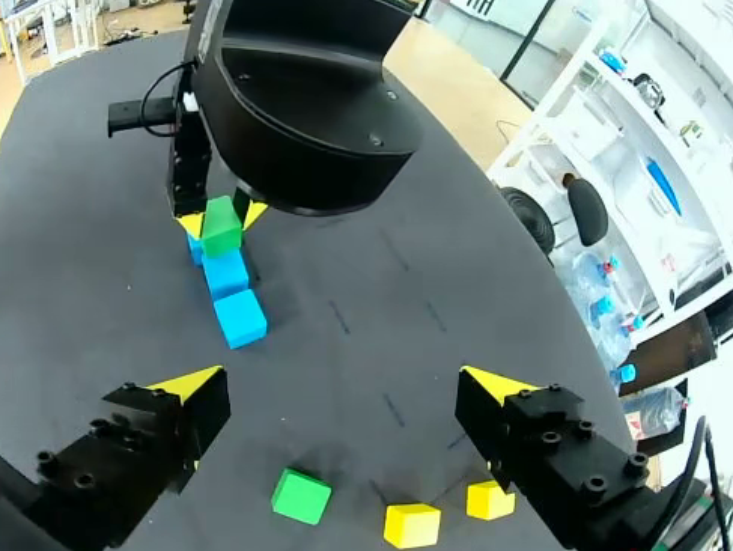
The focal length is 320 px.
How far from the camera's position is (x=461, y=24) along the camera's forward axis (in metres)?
2.729

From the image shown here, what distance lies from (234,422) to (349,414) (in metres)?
0.087

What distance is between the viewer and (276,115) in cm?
6.8

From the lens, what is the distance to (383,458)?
0.219m

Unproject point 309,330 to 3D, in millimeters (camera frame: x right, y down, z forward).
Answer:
(-45, 44, 249)

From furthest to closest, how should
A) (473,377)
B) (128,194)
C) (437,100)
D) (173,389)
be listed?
1. (437,100)
2. (128,194)
3. (473,377)
4. (173,389)

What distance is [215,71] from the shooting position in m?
0.071

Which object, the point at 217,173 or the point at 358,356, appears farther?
the point at 217,173

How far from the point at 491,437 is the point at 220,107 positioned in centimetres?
12.4

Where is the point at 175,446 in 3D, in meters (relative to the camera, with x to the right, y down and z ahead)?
(-0.046, 0.042, 0.059)

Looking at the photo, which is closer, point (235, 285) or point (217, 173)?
point (235, 285)

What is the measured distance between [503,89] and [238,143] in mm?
3419

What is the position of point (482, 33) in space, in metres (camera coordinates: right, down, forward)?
(1.321, -2.646, 2.595)

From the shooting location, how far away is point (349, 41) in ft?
0.302

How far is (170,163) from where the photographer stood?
0.133m

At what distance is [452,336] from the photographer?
0.945 ft

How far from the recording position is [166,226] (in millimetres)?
244

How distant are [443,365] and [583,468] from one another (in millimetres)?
230

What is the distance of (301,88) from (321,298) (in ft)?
0.660

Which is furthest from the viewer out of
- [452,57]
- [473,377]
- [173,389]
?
[452,57]

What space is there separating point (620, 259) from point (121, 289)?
1.669 meters

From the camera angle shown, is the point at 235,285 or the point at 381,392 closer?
the point at 235,285

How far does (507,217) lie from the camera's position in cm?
39.7
